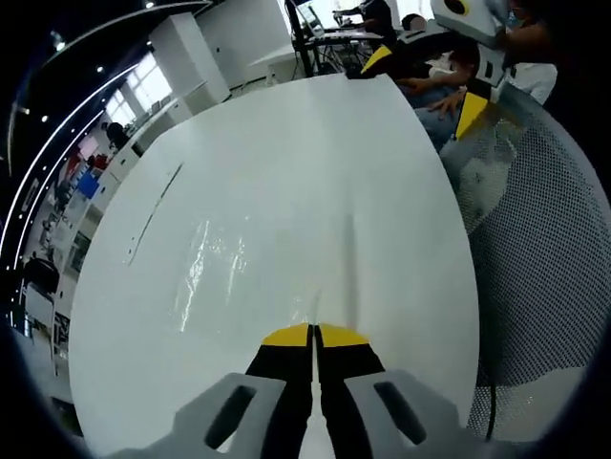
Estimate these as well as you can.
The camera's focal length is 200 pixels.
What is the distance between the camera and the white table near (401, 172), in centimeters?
Looks like 25.5 centimeters.
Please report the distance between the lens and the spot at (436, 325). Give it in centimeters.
That's 15.0 centimeters.
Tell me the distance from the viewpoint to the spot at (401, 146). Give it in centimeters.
I'd estimate 28.3 centimeters.
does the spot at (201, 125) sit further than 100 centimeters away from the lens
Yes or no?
no
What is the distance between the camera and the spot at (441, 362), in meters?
Its depth is about 0.129 meters.
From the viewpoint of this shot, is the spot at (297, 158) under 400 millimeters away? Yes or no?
yes
